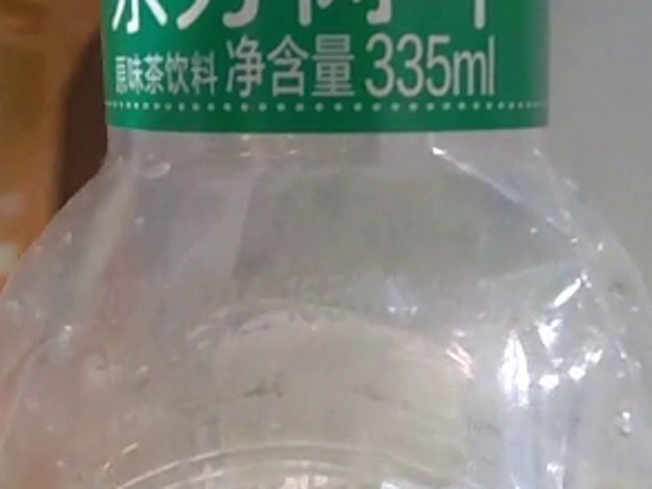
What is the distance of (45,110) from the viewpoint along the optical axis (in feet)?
0.328

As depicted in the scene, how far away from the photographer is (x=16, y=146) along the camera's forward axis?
9.8 cm

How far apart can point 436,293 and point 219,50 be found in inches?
1.06

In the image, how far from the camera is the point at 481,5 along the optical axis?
7.6cm

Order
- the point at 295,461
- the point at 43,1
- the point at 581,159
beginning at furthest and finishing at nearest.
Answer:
the point at 581,159, the point at 43,1, the point at 295,461

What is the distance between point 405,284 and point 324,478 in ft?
0.054

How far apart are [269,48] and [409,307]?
0.079 ft

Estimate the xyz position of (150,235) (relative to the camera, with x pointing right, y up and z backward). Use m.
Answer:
(-0.015, 0.001, -0.074)

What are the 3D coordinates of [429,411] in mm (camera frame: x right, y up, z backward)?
(8, -12, -66)

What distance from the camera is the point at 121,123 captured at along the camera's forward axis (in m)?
0.080

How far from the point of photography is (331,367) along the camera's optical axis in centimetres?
6.6

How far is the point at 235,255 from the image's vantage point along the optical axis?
0.070m

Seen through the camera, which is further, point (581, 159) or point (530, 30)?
point (581, 159)

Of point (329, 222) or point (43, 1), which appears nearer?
point (329, 222)

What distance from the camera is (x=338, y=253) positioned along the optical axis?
0.230 feet

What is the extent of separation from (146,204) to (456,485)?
0.034 m

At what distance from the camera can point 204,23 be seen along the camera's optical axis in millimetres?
73

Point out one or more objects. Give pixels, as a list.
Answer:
- green label band (322, 1)
